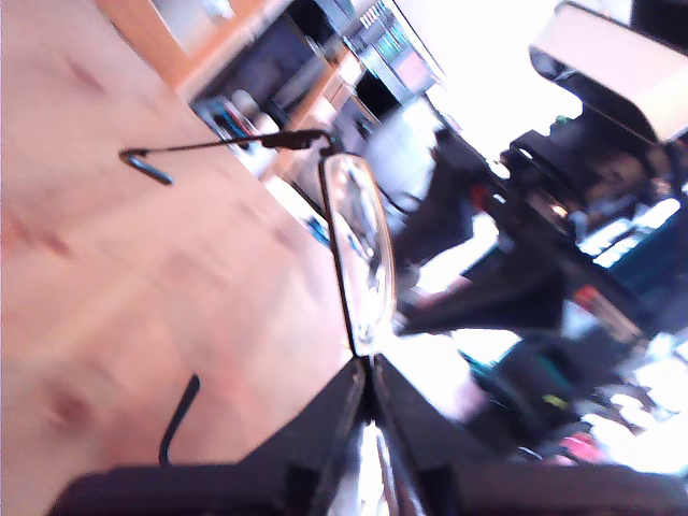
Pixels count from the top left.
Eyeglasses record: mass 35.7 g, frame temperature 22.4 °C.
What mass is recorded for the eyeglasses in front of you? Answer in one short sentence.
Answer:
The eyeglasses' recorded mass is 35.7 g.
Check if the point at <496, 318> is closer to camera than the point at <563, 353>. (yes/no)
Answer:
yes
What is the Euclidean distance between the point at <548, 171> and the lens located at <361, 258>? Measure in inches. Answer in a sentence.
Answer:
The real-world distance between the point at <548, 171> and the lens located at <361, 258> is approximately 6.0 inches.
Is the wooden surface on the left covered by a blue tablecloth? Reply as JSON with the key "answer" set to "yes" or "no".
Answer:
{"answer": "no"}
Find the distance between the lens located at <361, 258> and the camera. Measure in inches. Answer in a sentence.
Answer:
The estimated depth of the lens located at <361, 258> from the camera is 5.0 inches.
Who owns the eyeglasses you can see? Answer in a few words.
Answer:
Can't tell from the photo.
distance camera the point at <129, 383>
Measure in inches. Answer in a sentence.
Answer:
The point at <129, 383> appears at a camera distance of 9.9 inches.
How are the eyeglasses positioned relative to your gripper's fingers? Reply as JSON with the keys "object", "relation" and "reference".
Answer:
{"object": "eyeglasses", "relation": "between", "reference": "gripper fingers"}
